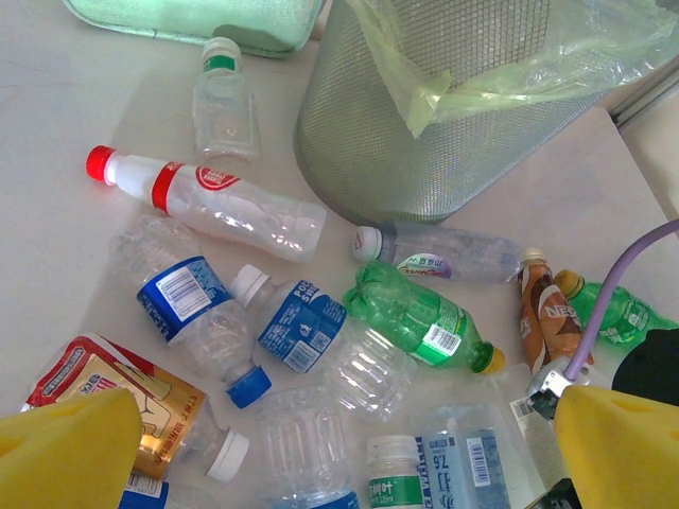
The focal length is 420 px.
- In image pixel coordinates, with x growing rightward, does the blue label located at (308, 320) have a larger x value than the green bottle located at (430, 328)?
- no
- If you pan a magnifier downward starting at the photo's top edge, which of the blue label located at (308, 320) or the green label located at (389, 492) does it pass over first?
- the blue label
- Someone told to hand over the left one of the green bottle located at (430, 328) and the blue label located at (308, 320), as seen in this photo, gives the green bottle located at (430, 328). Was that wrong?
- yes
